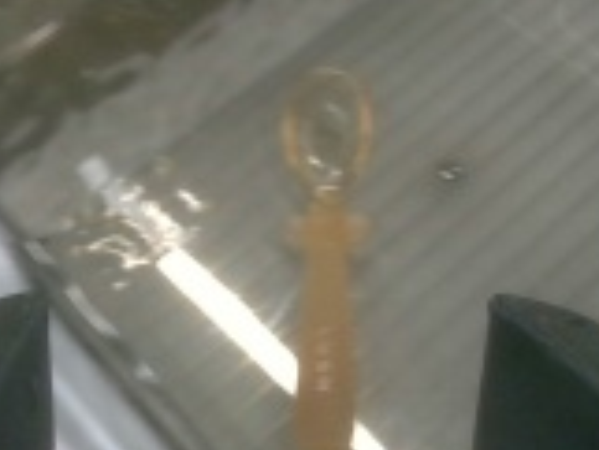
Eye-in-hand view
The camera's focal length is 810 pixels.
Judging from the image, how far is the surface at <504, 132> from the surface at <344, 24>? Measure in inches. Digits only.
2.8
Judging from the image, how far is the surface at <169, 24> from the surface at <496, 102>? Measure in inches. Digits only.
4.6
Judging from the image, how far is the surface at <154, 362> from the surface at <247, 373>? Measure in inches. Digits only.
1.1
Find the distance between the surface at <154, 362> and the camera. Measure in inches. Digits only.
9.5
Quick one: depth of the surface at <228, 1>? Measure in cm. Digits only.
27.6
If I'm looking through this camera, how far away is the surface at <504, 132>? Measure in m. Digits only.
0.288
